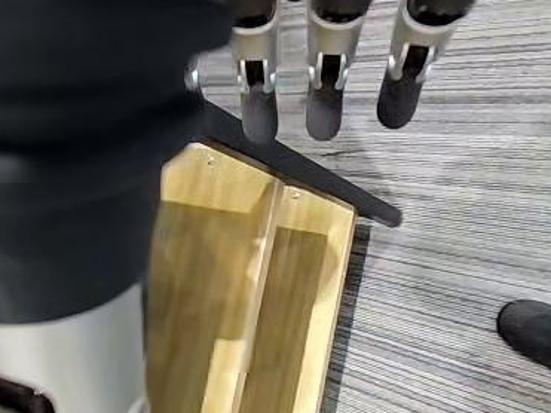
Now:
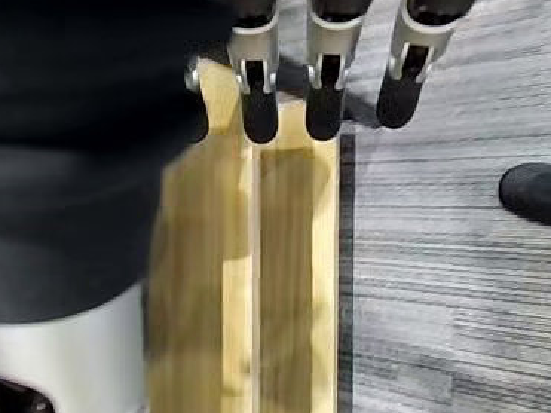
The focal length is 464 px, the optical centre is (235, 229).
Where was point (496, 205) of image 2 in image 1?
[494, 329]
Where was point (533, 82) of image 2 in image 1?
[548, 220]
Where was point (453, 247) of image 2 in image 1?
[446, 360]
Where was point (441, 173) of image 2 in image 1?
[446, 286]
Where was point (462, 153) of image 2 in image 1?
[469, 272]
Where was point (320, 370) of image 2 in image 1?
out of view
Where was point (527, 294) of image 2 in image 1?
out of view
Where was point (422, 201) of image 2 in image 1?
[423, 309]
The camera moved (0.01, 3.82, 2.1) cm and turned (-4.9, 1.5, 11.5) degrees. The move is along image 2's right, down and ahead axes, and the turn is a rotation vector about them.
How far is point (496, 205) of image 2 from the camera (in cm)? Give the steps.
Match in image 1: (494, 329)
Lens distortion: small
Without the rotation = (494, 329) rotated by (4.9, -1.5, -11.5) degrees = (486, 236)
Disparity in y = 236 − 205 = 31 px
Pixels from centre = 236 − 229 = 7 px
Depth = (focal length × move down − pixels from centre × move ahead) / disparity = (464 × 3.82 − 7 × 2.1) / 31 = (1772.48 − 14.7) / 31 = 1757.78 / 31 = 56.7 cm
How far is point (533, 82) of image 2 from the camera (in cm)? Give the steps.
Match in image 1: (548, 220)
Lens distortion: small
Without the rotation = (548, 220) rotated by (4.9, -1.5, -11.5) degrees = (522, 120)
Disparity in y = 120 − 82 = 38 px
Pixels from centre = 120 − 229 = -109 px
Depth = (focal length × move down − pixels from centre × move ahead) / disparity = (464 × 3.82 − (-109) × 2.1) / 38 = (1772.48 − (-228.9)) / 38 = 2001.38 / 38 = 52.7 cm
